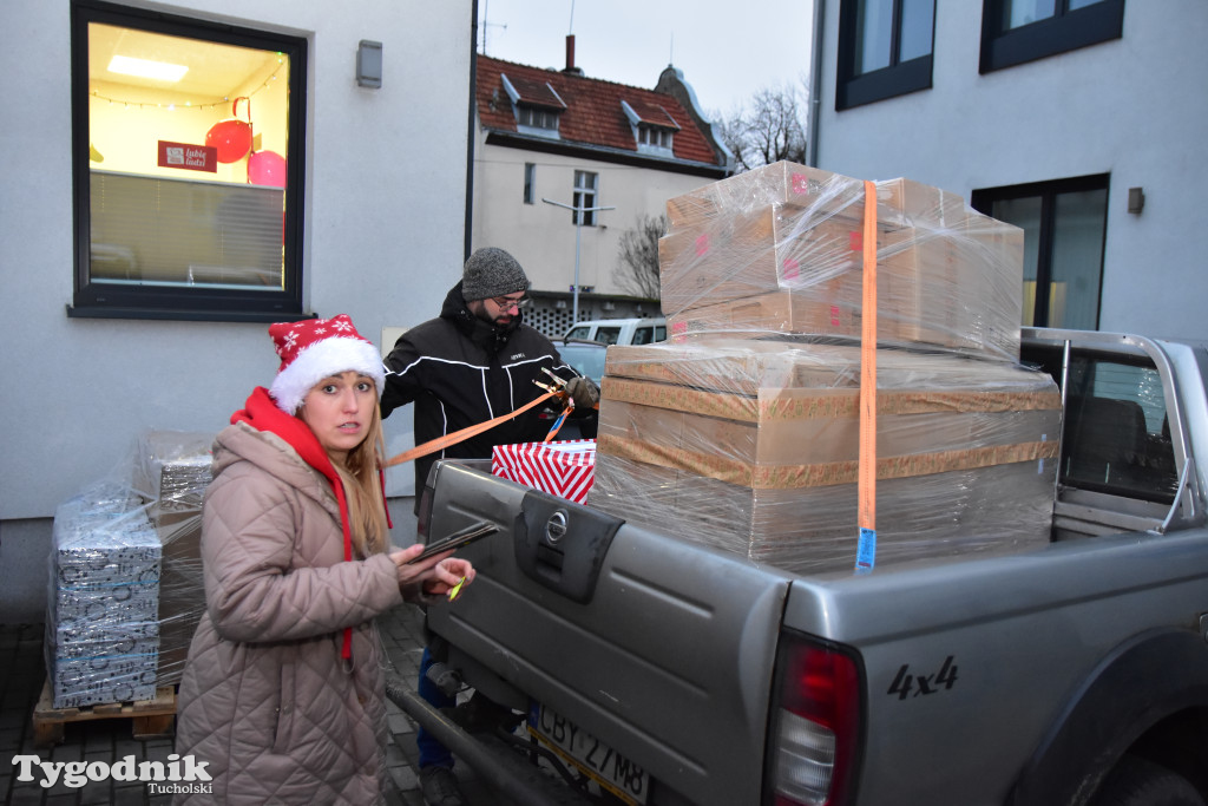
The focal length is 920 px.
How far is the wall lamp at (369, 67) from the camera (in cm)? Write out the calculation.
Endpoints: (369, 40), (368, 88)
Actual span ≈ 28.0 cm
Apparent span = √((369 − 368)² + (88 − 40)²) = 48 px
Depth = focal length × actual span / apparent span = 920 × 28.0 / 48 = 536.7 cm
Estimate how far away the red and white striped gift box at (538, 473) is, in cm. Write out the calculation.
Endpoints: (492, 471), (594, 471)
Actual span ≈ 33.7 cm
Apparent span = 594 − 492 = 102 px
Depth = focal length × actual span / apparent span = 920 × 33.7 / 102 = 304.0 cm
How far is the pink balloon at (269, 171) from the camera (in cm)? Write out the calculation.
Endpoints: (246, 168), (286, 168)
Actual span ≈ 23.7 cm
Apparent span = 286 − 246 = 40 px
Depth = focal length × actual span / apparent span = 920 × 23.7 / 40 = 545.1 cm
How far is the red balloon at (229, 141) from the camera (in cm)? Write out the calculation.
Endpoints: (205, 141), (253, 141)
Actual span ≈ 28.6 cm
Apparent span = 253 − 205 = 48 px
Depth = focal length × actual span / apparent span = 920 × 28.6 / 48 = 548.2 cm
